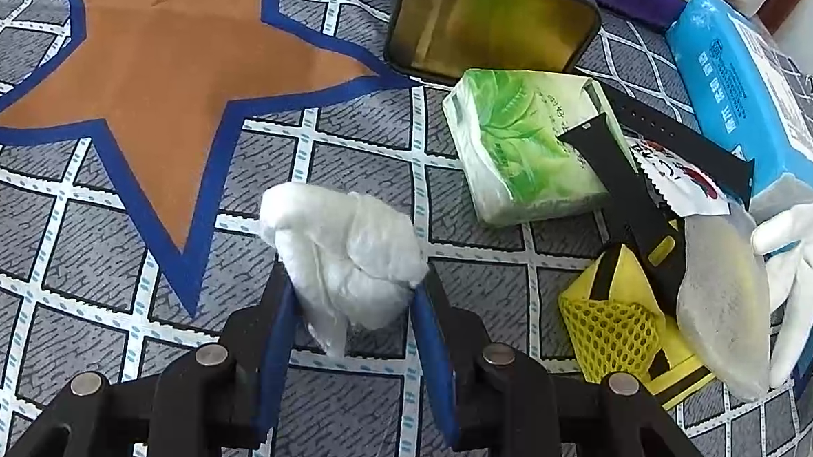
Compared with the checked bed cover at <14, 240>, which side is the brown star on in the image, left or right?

right

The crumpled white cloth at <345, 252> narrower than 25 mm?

Nope.

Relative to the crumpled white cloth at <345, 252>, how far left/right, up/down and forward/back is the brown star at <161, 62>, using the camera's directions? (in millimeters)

79 to the left, 66 up, 53 forward

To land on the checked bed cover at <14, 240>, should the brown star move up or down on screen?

down

